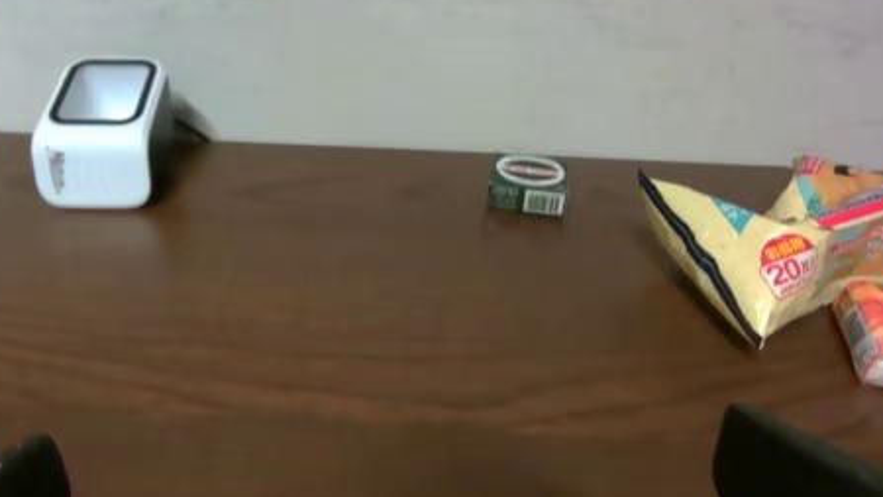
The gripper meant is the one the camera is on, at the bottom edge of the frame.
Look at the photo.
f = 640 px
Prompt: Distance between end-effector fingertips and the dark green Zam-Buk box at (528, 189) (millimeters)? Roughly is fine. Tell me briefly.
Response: About 436 millimeters.

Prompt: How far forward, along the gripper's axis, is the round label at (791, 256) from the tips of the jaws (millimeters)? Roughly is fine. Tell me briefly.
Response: 256 millimeters more.

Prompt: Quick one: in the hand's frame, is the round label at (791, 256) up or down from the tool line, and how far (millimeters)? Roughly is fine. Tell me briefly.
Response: Go 85 millimeters down.

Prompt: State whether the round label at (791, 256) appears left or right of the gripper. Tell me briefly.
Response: That's right.

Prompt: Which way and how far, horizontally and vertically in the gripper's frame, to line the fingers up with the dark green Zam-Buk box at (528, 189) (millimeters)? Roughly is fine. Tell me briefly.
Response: Shift 121 millimeters to the right and 99 millimeters down.

